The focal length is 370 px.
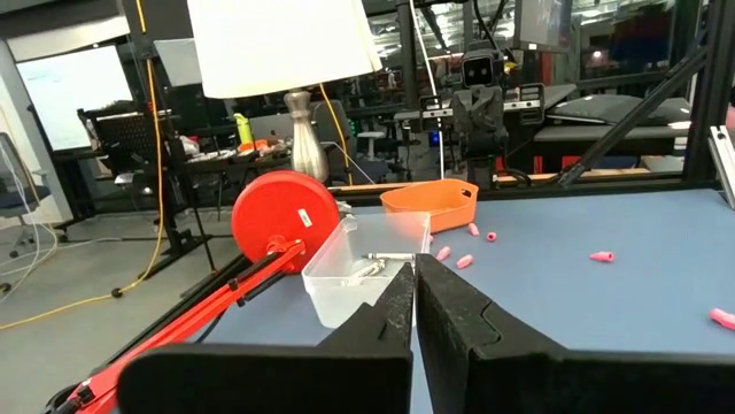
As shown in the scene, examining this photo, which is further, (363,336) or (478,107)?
(478,107)

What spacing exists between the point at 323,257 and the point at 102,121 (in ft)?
7.562

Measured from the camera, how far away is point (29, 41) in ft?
11.760

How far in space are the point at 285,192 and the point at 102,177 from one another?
98.41 inches

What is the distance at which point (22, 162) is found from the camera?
3.538m

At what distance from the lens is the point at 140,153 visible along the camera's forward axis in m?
2.176

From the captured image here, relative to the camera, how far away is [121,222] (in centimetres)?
387.0

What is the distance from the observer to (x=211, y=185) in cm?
361.9

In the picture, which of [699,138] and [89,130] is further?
[89,130]

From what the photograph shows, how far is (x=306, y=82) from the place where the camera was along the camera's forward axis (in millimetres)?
443

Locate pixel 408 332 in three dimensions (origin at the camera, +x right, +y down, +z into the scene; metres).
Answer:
(0.006, 0.021, 0.064)

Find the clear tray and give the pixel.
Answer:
(342, 274)

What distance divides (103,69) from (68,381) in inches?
121.67

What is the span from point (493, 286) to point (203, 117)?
3339mm

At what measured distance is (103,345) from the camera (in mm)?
1848

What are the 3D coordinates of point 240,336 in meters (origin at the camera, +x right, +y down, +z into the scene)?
(-0.144, 0.139, 0.410)

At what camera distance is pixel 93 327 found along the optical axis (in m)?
2.021

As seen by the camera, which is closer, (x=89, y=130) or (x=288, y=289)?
(x=288, y=289)
